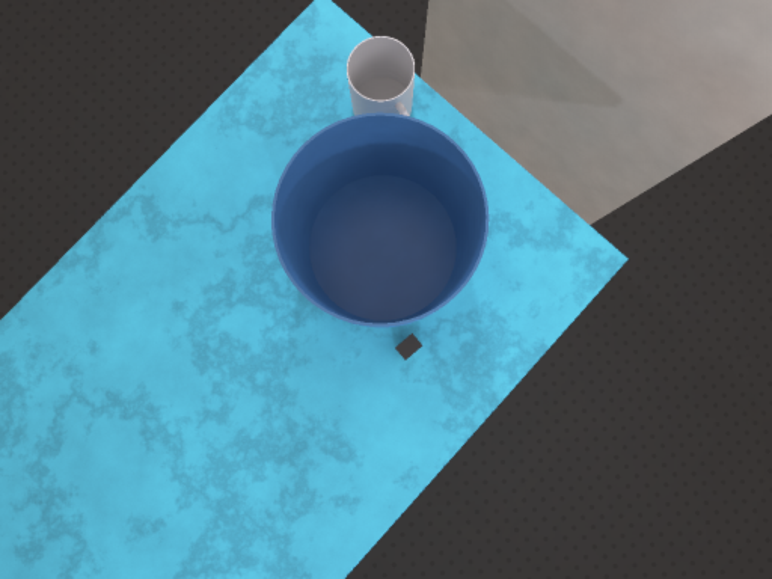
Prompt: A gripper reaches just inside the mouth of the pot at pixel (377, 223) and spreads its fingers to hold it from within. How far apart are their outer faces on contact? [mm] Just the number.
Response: 232

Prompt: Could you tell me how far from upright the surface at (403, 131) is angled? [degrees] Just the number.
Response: 1

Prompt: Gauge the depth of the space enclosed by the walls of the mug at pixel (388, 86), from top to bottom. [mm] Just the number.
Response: 108

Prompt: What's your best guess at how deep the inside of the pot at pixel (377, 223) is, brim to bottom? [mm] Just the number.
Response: 185

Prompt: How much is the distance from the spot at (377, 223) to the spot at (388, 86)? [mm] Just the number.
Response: 206

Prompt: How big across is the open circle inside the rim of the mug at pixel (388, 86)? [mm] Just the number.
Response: 84

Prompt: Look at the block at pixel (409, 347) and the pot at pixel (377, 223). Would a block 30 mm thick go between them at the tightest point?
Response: No.

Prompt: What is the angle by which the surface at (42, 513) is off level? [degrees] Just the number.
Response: 0

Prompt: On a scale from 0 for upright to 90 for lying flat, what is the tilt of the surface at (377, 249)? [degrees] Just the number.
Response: 90

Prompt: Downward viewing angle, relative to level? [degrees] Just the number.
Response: 84

